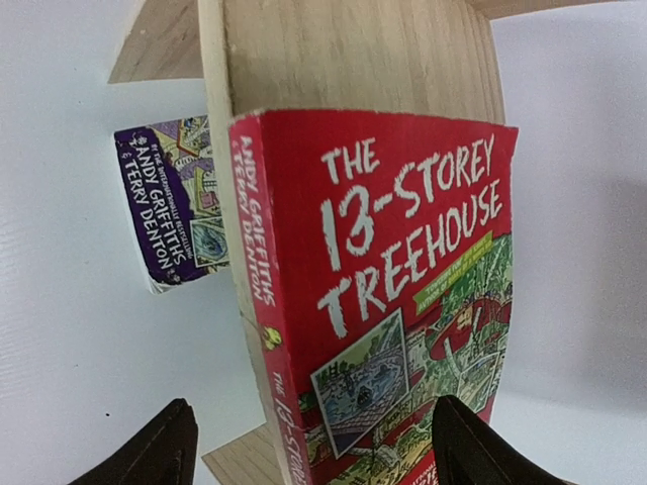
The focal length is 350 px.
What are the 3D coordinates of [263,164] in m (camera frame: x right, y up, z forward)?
(-0.011, 0.016, 0.070)

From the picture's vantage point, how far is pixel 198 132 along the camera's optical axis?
26.4cm

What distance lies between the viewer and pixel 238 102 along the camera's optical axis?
0.265 feet

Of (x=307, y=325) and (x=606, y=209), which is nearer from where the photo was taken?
(x=307, y=325)

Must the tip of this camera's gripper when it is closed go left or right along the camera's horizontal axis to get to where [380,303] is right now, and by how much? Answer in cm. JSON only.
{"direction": "right", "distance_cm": 1.9}

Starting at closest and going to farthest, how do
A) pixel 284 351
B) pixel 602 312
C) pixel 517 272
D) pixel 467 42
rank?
1. pixel 284 351
2. pixel 467 42
3. pixel 602 312
4. pixel 517 272

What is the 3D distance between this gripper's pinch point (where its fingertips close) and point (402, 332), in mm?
39

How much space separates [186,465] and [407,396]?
0.079 m

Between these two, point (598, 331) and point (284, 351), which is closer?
point (284, 351)

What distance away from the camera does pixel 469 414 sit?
3.04 inches

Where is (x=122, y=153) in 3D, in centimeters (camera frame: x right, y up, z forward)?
(-14.4, 6.7, 22.6)

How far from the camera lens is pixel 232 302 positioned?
327mm

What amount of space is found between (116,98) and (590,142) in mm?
445

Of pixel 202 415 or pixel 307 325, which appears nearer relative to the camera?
pixel 307 325

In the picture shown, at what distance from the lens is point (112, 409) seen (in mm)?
251

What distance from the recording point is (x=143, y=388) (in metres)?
0.271

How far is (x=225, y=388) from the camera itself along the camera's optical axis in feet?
1.083

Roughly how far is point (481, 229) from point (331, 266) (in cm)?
8.2

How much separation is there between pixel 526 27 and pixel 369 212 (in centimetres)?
37.0

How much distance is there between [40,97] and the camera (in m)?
0.191

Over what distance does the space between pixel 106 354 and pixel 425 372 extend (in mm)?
257

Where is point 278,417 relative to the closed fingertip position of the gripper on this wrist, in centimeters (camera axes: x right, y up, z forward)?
(-1.1, -0.1, 0.3)

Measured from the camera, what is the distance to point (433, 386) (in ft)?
0.417

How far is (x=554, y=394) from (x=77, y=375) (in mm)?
529

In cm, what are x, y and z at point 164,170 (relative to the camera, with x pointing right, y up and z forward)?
(-11.8, 5.7, 24.9)

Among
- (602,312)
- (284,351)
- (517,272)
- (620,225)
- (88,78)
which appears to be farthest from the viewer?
(517,272)

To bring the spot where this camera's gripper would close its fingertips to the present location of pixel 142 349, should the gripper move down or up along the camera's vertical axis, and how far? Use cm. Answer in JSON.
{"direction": "down", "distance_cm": 4.1}
